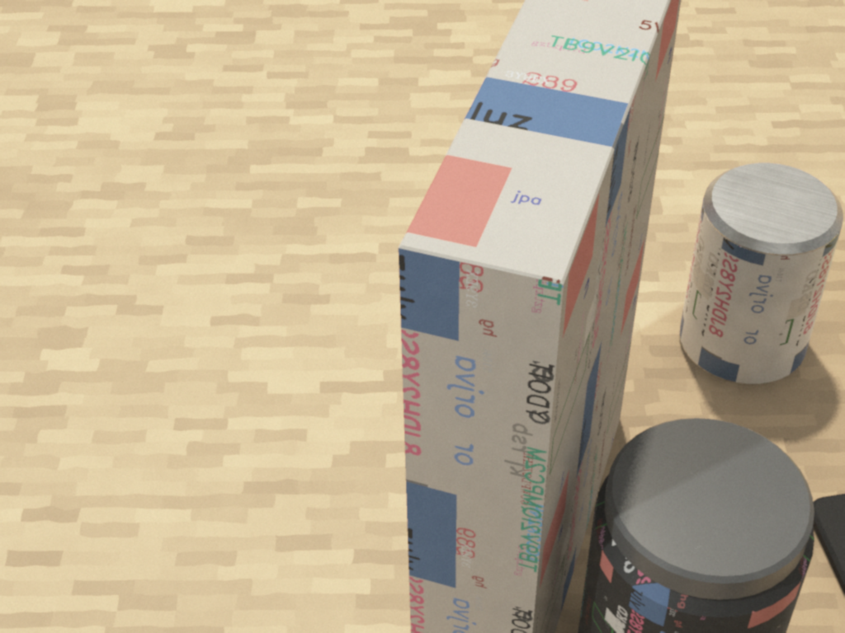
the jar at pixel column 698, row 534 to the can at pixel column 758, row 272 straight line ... 23cm.
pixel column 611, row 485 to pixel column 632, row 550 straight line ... 3cm.
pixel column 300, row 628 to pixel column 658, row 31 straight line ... 34cm.
